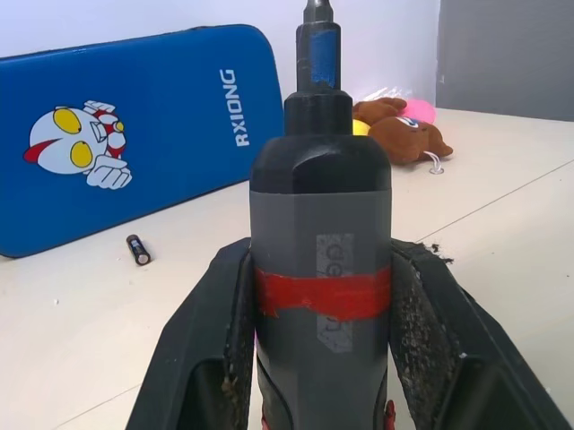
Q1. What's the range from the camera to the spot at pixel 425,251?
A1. 3.2 inches

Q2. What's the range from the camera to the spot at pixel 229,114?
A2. 16.7 inches

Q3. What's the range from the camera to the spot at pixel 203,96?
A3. 15.8 inches

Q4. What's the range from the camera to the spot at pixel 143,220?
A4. 16.1 inches

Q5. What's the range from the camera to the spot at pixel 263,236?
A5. 3.2 inches

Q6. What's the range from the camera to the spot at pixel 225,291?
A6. 2.8 inches

